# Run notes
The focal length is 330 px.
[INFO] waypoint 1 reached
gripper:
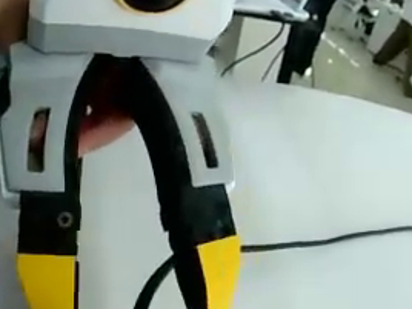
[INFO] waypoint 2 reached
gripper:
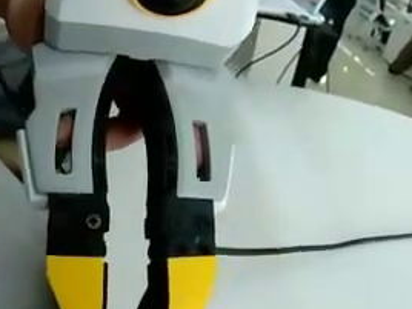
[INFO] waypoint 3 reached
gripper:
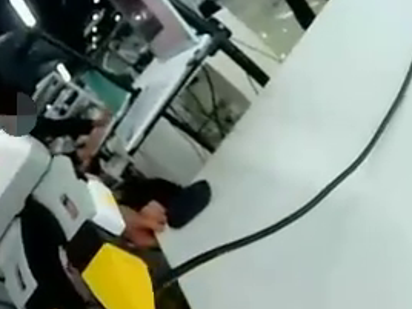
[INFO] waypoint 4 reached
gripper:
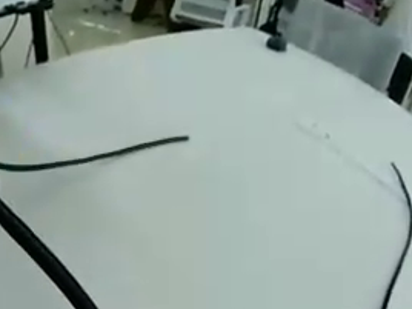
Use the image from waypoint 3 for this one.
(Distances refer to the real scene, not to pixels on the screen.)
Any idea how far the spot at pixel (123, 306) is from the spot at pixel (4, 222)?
about 3.6 inches
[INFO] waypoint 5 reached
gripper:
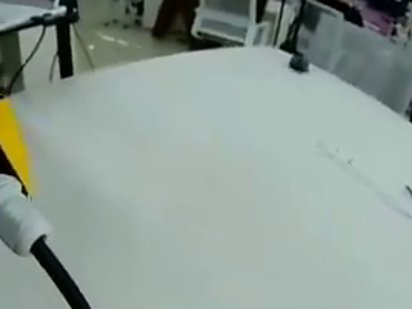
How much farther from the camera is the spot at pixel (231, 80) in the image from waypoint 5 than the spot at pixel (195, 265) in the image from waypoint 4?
19.0 inches
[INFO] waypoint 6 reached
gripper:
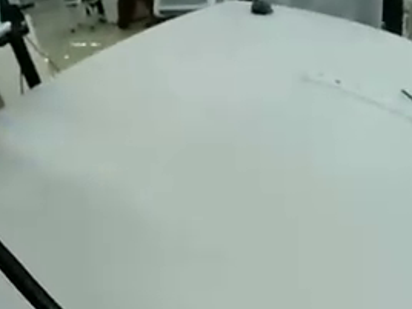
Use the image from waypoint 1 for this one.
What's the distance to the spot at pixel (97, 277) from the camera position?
about 10.3 inches
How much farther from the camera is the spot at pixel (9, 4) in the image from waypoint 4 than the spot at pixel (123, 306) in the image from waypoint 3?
12.9 inches
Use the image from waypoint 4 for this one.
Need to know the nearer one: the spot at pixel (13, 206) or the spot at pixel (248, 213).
the spot at pixel (13, 206)
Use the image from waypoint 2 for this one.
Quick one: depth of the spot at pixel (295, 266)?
about 12.2 inches
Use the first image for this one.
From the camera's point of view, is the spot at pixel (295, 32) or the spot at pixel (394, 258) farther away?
the spot at pixel (295, 32)
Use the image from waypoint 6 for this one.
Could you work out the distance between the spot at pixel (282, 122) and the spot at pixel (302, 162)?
about 3.3 inches
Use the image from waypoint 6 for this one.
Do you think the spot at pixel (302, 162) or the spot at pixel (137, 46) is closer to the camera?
the spot at pixel (302, 162)
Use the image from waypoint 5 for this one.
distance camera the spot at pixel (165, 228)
about 13.0 inches
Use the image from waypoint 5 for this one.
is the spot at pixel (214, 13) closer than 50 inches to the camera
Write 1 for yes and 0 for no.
0
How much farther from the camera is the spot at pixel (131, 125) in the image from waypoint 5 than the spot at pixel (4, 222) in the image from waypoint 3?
13.3 inches
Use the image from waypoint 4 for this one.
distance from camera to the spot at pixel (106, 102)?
about 19.5 inches
